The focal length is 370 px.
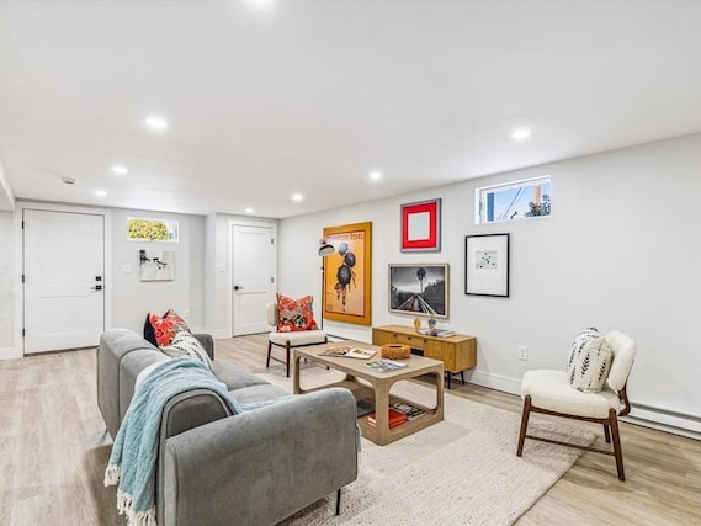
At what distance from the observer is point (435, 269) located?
438 centimetres

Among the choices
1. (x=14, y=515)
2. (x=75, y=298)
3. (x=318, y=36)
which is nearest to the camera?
(x=318, y=36)

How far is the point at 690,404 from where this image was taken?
104 inches

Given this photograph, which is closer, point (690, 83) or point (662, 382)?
point (690, 83)

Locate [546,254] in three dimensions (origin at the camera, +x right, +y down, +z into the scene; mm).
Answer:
(1839, -81, 3428)

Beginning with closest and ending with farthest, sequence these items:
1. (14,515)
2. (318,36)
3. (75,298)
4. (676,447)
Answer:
(318,36) < (14,515) < (676,447) < (75,298)

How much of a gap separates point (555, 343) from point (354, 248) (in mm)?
2997

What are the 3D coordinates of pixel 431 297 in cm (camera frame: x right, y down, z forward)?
(98, 41, 442)

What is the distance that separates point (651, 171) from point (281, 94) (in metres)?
2.83

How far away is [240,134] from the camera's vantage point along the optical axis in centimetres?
278

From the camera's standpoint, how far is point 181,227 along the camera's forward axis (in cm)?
667

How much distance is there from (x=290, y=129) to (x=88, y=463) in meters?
2.56

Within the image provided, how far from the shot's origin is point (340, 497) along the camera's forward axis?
192 centimetres

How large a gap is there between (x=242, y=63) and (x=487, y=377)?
3.57 meters

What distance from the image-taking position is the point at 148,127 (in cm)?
263

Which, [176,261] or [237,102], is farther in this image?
[176,261]

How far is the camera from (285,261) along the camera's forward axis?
713 cm

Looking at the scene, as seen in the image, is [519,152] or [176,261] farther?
[176,261]

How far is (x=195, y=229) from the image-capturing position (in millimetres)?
6790

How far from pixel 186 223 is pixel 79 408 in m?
3.92

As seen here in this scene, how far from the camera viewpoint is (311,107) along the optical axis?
2302 millimetres

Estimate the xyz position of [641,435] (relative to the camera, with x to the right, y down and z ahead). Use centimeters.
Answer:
(217, 129, 271)

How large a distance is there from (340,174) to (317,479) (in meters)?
2.90
